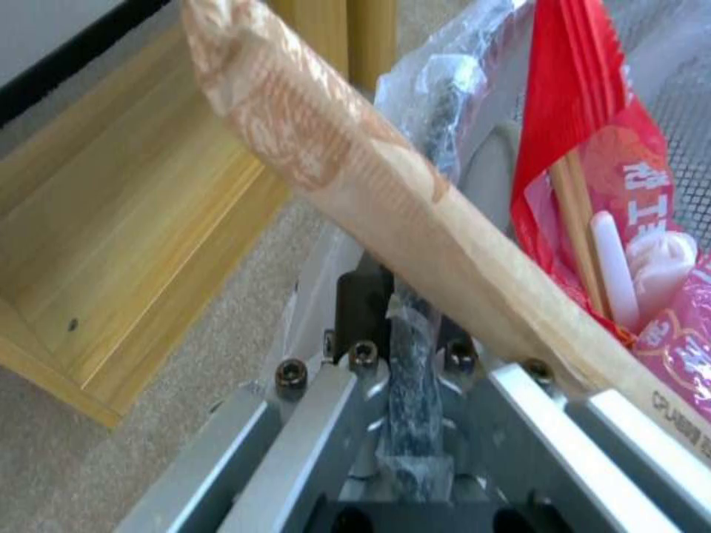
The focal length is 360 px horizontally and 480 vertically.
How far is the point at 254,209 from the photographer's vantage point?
0.60m

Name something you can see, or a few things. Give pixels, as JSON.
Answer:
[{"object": "stick", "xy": [371, 185]}]

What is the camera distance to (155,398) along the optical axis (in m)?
0.52

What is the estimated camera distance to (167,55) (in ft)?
2.38

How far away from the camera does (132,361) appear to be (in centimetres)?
48.8

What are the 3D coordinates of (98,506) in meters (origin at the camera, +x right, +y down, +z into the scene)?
(-0.331, 0.232, 0.462)

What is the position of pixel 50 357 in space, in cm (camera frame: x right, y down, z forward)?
(-36.2, 8.0, 42.6)

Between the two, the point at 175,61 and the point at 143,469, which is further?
the point at 175,61

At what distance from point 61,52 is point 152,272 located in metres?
0.65

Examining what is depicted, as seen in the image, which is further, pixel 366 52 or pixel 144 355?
pixel 366 52

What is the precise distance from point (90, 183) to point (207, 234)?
0.23m

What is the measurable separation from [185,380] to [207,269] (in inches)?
5.03

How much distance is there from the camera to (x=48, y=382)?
0.39m

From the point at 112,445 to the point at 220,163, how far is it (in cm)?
34.6

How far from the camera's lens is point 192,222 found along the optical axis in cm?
53.5

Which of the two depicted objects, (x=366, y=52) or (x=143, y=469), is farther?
(x=366, y=52)

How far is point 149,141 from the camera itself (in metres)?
0.61

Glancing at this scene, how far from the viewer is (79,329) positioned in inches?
18.31
